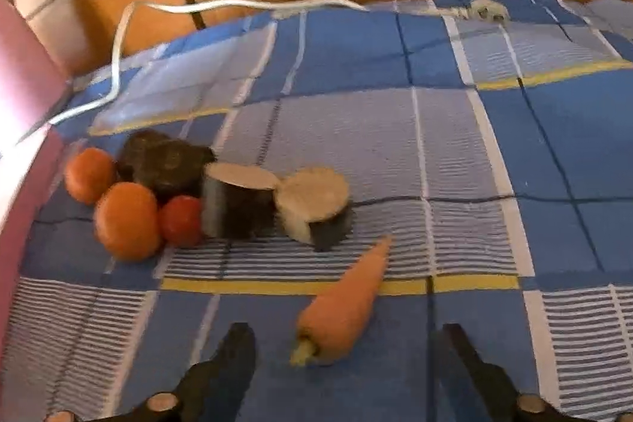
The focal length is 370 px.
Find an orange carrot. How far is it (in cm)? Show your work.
Pixel: (347, 298)
Opposite edges: (325, 287), (367, 326)
Size in pixels = √((367 − 325)² + (326 − 287)²) = 57 px
Physical size ≈ 2.0 cm
Distance from the camera = focal length × physical size ÷ size in pixels = 370 × 2.0 ÷ 57 = 13.0 cm
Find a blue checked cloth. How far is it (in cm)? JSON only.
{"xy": [593, 172], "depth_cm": 16.3}
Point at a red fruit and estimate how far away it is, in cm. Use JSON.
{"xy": [180, 220], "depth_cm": 16.2}
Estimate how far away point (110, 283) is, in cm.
16.8
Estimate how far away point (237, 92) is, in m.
0.27
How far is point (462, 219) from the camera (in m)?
0.16
